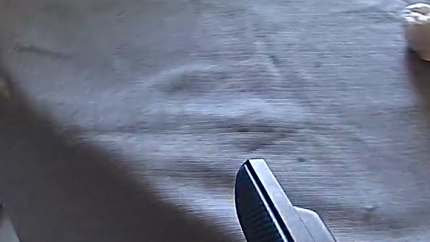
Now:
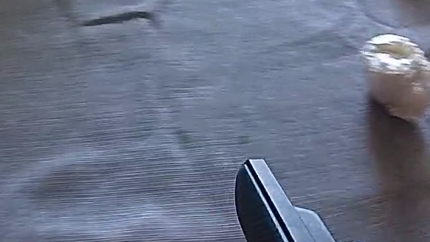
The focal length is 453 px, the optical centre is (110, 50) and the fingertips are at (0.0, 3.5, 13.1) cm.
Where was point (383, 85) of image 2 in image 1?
[417, 33]
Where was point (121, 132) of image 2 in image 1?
[229, 54]
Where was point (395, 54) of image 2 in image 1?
[425, 13]
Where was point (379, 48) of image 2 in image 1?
[413, 10]
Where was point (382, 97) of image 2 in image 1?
[416, 45]
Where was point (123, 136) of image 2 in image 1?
[231, 57]
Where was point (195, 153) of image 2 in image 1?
[284, 70]
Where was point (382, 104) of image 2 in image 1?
[416, 51]
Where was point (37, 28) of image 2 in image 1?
out of view
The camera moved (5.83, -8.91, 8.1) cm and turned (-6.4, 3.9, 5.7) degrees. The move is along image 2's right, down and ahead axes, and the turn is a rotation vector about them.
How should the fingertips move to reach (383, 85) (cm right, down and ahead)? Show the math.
In image 1: (417, 33)
Lens distortion: too large to triangulate
Depth ~ 22.3 cm
Right of the camera ~ 15.5 cm
Down from the camera ~ 2.0 cm
Offset = (right, down, depth) - fingertips = (15.5, 2.0, 22.3) - (0.0, 3.5, 13.1) = (15.5, -1.5, 9.2) cm
Between the fingers? no
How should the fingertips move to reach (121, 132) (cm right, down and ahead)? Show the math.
In image 1: (229, 54)
Lens distortion: small
Without the rotation = (229, 54) rotated by (6.4, -3.9, -5.7) degrees = (195, -7)
Shift in y = -7 - 132 = -139 px
Pixels from centre = -7 - 50 = -57 px
Depth = (focal length * move down - pixels from centre * move ahead) / shift = (453 * (-8.91) - (-57) * 8.1) / (-139) = (-4036.23 - (-461.7)) / (-139) = -3574.53 / (-139) = 25.7 cm
Right of the camera = (x - centre x) * depth / focal length = (121 - 110) * 25.7 / 453 = 0.6 cm
Down from the camera = (y - centre y) * depth / focal length = (132 - 50) * 25.7 / 453 = 4.7 cm
Offset = (right, down, depth) - fingertips = (0.6, 4.7, 25.7) - (0.0, 3.5, 13.1) = (0.6, 1.2, 12.6) cm
Between the fingers? no
